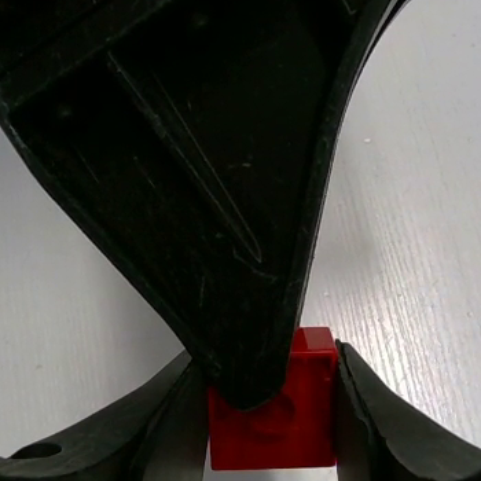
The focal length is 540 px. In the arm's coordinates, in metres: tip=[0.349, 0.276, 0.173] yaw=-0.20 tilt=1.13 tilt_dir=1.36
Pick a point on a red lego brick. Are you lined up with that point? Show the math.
Red lego brick: at (286, 432)
Where the gripper would land if lowered straight down: (274, 355)
Error right in the image ~ 0.003 m
Error up in the image ~ -0.021 m
Image right, in the arm's axes = (cos(yaw), sin(yaw)) = (cos(-0.20), sin(-0.20)) = (0.980, -0.199)
Image up, in the arm's axes = (-sin(yaw), cos(yaw)) = (0.199, 0.980)
Move = error right * image right + error up * image up = 0.003 * (0.980, -0.199) + (-0.021) * (0.199, 0.980) = (-0.001, -0.021) m
New position = tip + move = (0.349, 0.276) + (-0.001, -0.021) = (0.348, 0.255) m
Length of the move = sqrt((-0.001)**2 + (-0.021)**2) = 0.021 m
Lined up (within 0.02 m)? 0.021 >= 0.02, so no
